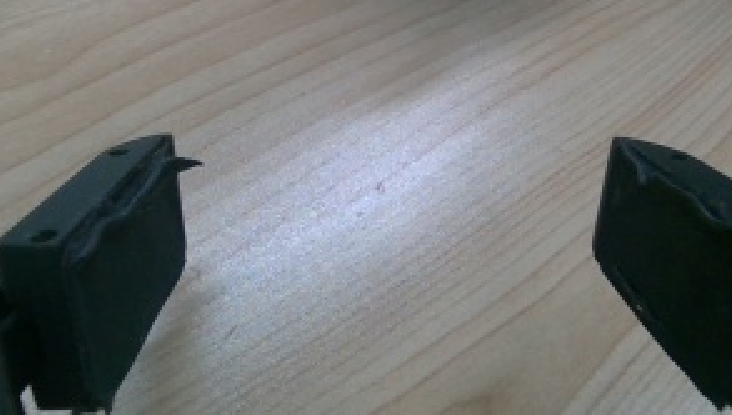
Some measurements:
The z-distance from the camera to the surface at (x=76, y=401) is 7 centimeters.
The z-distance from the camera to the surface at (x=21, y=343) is 7 centimeters.
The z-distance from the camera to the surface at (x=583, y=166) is 16 centimeters.
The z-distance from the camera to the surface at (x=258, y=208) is 13 centimeters.
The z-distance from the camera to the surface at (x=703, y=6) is 20 centimeters.
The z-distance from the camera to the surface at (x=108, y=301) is 8 centimeters.
